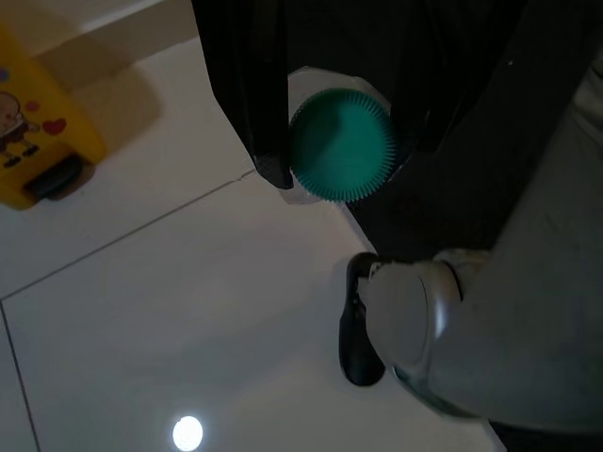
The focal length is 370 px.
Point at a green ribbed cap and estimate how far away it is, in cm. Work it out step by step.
Position in the image: (342, 144)
Endpoints: (305, 100), (381, 186)
Size in pixels = √((381 - 305)² + (186 - 100)²) = 115 px
Real size ≈ 2.9 cm
Depth = focal length × real size / size in pixels = 370 × 2.9 / 115 = 9.3 cm
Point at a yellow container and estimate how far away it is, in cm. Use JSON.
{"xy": [38, 142], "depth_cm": 53.9}
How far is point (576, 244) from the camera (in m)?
0.130
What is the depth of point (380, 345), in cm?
31.2
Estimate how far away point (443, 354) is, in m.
0.220
